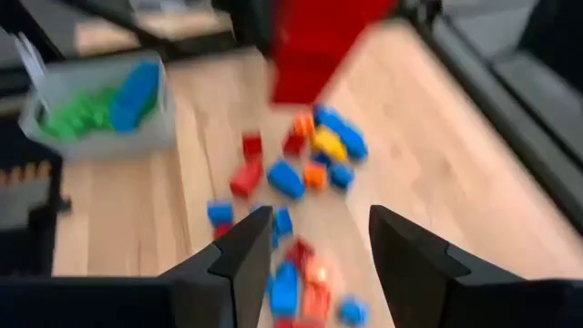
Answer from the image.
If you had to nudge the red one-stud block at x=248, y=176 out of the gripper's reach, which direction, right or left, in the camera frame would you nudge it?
Left
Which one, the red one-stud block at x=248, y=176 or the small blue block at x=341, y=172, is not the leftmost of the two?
The small blue block
